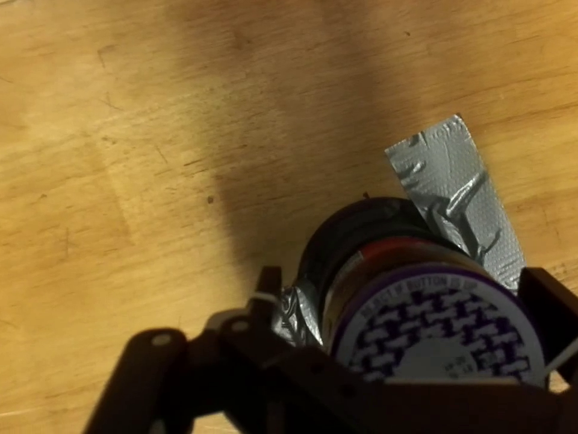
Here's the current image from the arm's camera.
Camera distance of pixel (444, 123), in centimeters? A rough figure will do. It's 24 cm away.
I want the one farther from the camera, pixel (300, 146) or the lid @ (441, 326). Pixel (300, 146), it's more distant.
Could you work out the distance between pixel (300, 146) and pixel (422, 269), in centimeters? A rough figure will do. It comes to 14 cm.
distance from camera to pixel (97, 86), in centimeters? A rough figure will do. 26 cm, roughly.
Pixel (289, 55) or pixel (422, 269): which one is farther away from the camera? Pixel (289, 55) is further away.
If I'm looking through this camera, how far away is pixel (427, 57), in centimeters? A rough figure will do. Roughly 24 cm from the viewpoint.
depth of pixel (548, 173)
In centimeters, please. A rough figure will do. Roughly 24 cm.
